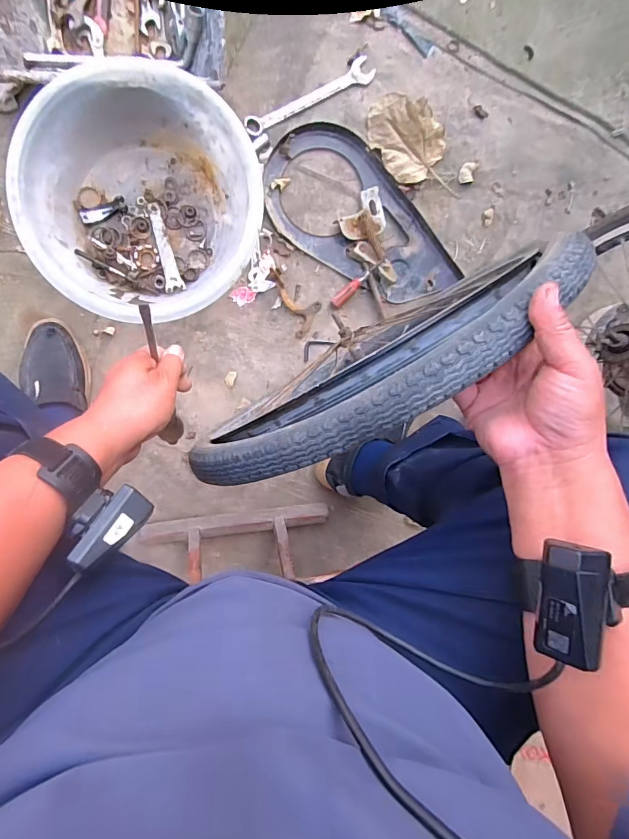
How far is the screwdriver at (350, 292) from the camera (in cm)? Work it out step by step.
Opposite edges: (368, 271), (331, 308)
Physical span across the line of sight ~ 9.1 cm
Apparent span = sqrt((368 - 331)**2 + (308 - 271)**2) = 52 px
Focal length ~ 430 px
Depth = focal length * physical span / apparent span = 430 * 9.1 / 52 = 75.2 cm
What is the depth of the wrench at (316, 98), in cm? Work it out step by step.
Opposite edges: (250, 137), (375, 69)
Physical span across the line of sight ~ 24.0 cm
Apparent span = sqrt((375 - 250)**2 + (137 - 69)**2) = 142 px
Depth = focal length * physical span / apparent span = 430 * 24.0 / 142 = 72.7 cm
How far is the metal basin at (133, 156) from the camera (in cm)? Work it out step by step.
Opposite edges: (135, 57), (135, 325)
Physical span across the line of sight ~ 40.2 cm
Apparent span = 325 - 57 = 268 px
Depth = focal length * physical span / apparent span = 430 * 40.2 / 268 = 64.5 cm
